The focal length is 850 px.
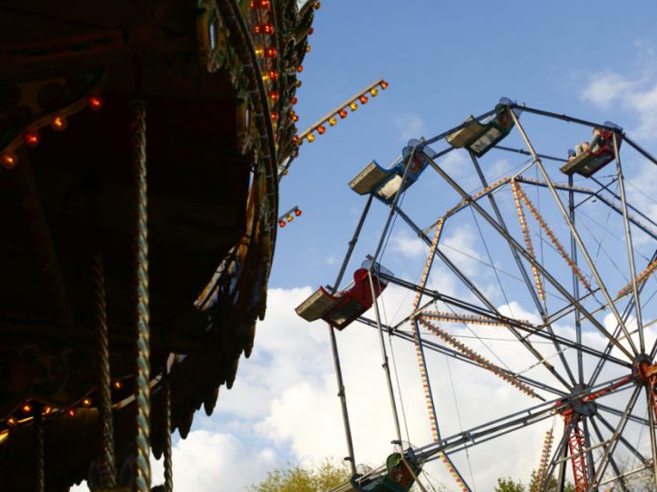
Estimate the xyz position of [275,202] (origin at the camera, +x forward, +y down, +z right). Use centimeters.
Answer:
(684, -35, -43)

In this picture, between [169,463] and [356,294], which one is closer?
[169,463]

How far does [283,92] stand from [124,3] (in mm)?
2426

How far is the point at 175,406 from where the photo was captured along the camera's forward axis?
32.4 feet

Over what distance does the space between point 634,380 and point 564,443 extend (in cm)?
269

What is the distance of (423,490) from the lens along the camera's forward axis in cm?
1483

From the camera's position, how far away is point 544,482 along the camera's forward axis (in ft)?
53.5

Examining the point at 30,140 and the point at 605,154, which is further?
the point at 605,154

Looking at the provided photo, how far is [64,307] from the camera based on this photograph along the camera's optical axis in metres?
8.12

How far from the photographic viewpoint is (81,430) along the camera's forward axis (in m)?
10.5

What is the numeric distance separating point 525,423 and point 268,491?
17.5 meters

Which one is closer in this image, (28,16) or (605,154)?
(28,16)

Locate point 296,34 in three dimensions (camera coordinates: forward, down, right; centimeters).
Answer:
(724, -179, -27)

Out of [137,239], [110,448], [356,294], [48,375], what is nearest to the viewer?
[137,239]

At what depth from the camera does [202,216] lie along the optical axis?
24.7 ft

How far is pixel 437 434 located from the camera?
16.2 metres

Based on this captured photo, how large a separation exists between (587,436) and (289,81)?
12.0 m

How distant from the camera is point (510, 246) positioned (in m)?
17.6

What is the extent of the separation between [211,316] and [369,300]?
348 inches

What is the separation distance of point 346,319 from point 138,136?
1237 cm

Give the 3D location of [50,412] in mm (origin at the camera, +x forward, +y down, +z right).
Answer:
(10227, 1995, -3329)

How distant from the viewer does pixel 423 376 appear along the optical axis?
17278 mm

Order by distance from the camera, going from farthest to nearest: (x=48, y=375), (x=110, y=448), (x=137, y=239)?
1. (x=48, y=375)
2. (x=110, y=448)
3. (x=137, y=239)
